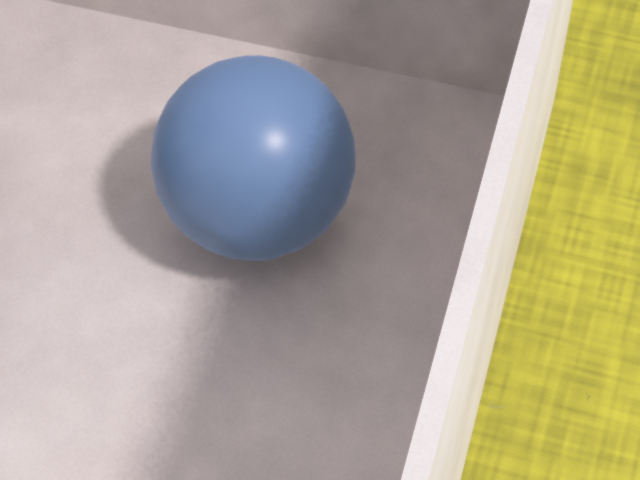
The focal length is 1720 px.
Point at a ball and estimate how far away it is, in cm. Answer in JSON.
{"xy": [253, 157], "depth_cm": 52.9}
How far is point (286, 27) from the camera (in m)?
0.626
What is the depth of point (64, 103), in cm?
61.9
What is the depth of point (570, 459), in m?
0.538
